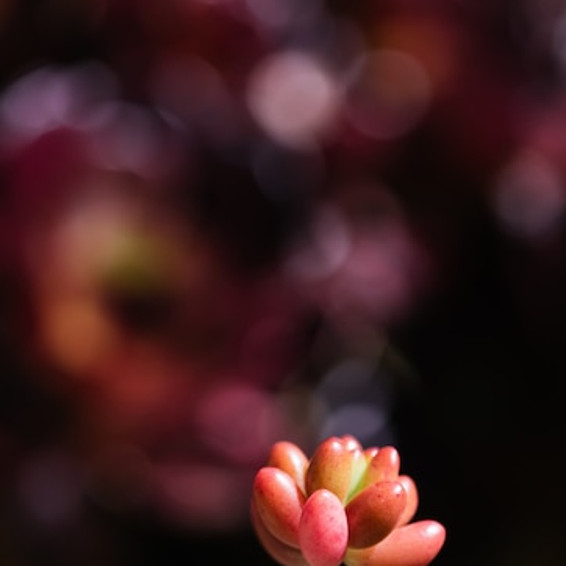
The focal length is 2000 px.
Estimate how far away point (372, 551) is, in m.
0.292
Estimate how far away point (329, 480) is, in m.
0.294
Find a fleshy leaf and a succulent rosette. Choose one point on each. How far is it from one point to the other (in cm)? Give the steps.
Fleshy leaf: at (399, 552), depth ≈ 29.2 cm
Succulent rosette: at (341, 510), depth ≈ 28.5 cm
Offset in the image plane ≈ 1.1 cm
Depth offset = 29.2 − 28.5 = 0.7 cm
Total distance = √(offset in the image plane² + depth offset²) = √(1.1² + 0.7²) = 1.3 cm
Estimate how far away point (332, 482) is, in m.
0.294
